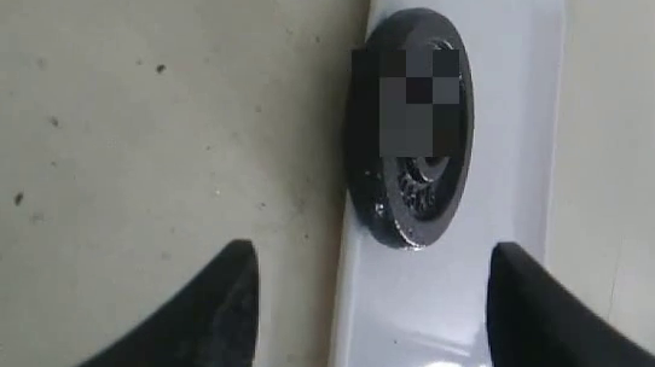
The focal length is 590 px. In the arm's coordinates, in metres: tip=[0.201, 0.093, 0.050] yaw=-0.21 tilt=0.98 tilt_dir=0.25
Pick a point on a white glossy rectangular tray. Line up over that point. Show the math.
White glossy rectangular tray: pixel (409, 354)
Going straight down, the gripper lands at: (174, 241)
Gap right in the picture ≈ 0.118 m
Gap up in the picture ≈ -0.064 m
Picture right, in the arm's axes = (cos(yaw), sin(yaw)) = (cos(-0.21), sin(-0.21)) = (0.978, -0.208)
Picture up, in the arm's axes = (-sin(yaw), cos(yaw)) = (0.208, 0.978)
Move = gap right × picture right + gap up × picture up = 0.118 × (0.978, -0.208) + (-0.064) × (0.208, 0.978) = (0.102, -0.087) m
New position = tip + move = (0.201, 0.093) + (0.102, -0.087) = (0.303, 0.006) m
Length of the move = √(0.102² + (-0.087)²) = 0.134 m
Lined up already (within 0.02 m)? 0.134 ≥ 0.02, so no
